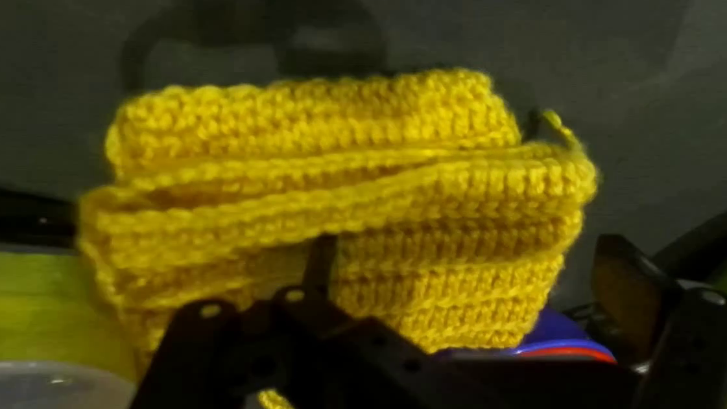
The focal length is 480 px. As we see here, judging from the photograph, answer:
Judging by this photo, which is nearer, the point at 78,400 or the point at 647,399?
the point at 647,399

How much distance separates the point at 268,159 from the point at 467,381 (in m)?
0.086

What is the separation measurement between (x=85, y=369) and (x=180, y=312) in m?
0.063

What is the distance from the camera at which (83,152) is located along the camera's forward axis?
16.4 cm

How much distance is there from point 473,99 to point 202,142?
0.277 ft

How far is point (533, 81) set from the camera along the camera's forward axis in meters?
0.177

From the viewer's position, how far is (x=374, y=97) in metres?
0.147

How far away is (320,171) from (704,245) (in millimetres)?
261

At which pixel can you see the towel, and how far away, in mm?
[327,209], 140 mm

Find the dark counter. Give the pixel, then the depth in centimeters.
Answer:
(613, 33), 17.0 centimeters

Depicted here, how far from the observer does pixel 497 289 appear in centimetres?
18.2

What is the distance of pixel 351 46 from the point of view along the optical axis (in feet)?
0.509

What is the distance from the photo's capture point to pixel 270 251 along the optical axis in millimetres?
148

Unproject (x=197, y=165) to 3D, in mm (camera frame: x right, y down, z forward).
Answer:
(-46, -11, 134)

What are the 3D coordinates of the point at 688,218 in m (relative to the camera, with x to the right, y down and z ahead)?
(0.180, 0.008, 0.258)

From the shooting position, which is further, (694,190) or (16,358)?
(694,190)

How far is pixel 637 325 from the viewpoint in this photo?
132 mm

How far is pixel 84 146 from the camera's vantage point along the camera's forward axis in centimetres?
16.2

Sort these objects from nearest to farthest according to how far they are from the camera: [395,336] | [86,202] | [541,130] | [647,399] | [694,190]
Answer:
[647,399]
[395,336]
[86,202]
[541,130]
[694,190]
